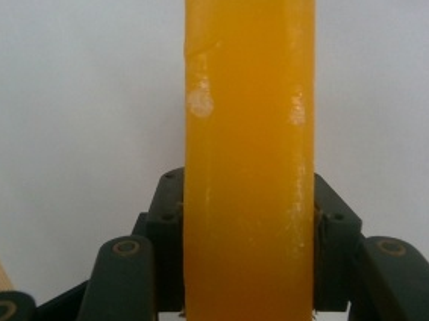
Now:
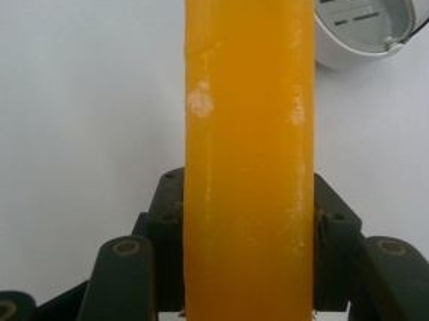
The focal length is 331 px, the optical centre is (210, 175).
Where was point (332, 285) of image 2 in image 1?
on the gripper
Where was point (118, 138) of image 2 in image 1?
[153, 37]
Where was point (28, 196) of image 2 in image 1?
[53, 119]
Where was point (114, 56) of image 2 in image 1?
out of view
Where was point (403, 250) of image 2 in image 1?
on the gripper
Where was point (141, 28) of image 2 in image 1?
out of view
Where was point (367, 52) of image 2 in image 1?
out of view
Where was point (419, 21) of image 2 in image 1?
out of view
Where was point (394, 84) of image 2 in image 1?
out of view
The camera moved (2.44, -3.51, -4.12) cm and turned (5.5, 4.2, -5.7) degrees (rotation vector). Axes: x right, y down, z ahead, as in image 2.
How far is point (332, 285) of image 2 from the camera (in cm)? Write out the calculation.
In image 1: it moves with the camera, so can't triangulate
Estimated depth ≈ 7.6 cm
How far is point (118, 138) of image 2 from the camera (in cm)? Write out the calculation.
In image 1: (153, 37)
Lens distortion: small
Without the rotation = (153, 37) rotated by (-5.5, -4.2, 5.7) degrees = (142, 65)
Parallax in y = 65 - 138 = -73 px
Pixels from centre = 65 - 175 = -110 px
Depth = (focal length * move down - pixels from centre * move ahead) / parallax = (331 * (-3.51) - (-110) * (-4.12)) / (-73) = (-1161.81 - 453.2) / (-73) = -1615.01 / (-73) = 22.1 cm
